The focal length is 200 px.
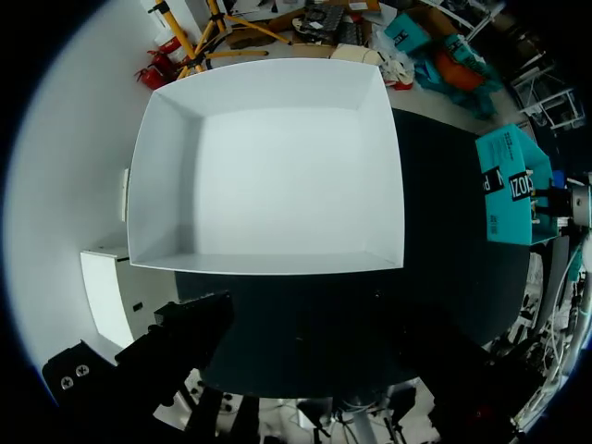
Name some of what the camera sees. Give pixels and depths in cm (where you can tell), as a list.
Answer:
- white box (268, 166): 34.1 cm
- teal shoebox (506, 186)

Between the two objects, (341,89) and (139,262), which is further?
(341,89)

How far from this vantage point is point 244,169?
0.34m

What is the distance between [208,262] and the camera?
265 mm

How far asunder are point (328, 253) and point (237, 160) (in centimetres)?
24.3

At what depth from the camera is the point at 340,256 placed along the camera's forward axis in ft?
1.02

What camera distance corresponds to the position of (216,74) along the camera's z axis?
21.5cm

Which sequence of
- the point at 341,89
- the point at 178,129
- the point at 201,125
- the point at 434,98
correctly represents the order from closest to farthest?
the point at 341,89 → the point at 178,129 → the point at 201,125 → the point at 434,98

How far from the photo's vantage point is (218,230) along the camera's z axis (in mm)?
342

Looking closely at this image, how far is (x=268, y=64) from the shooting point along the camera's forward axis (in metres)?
0.21

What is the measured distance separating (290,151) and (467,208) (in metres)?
0.43

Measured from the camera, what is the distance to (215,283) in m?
0.34

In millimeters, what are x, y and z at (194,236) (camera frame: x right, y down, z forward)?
(-208, 18, 342)

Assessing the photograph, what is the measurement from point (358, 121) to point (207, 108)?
0.31 m

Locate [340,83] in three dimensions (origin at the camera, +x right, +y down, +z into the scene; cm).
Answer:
(6.6, -24.0, 25.8)

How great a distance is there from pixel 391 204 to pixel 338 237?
13.2 cm

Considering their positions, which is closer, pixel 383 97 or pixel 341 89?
pixel 383 97

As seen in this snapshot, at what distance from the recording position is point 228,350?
34.6 centimetres
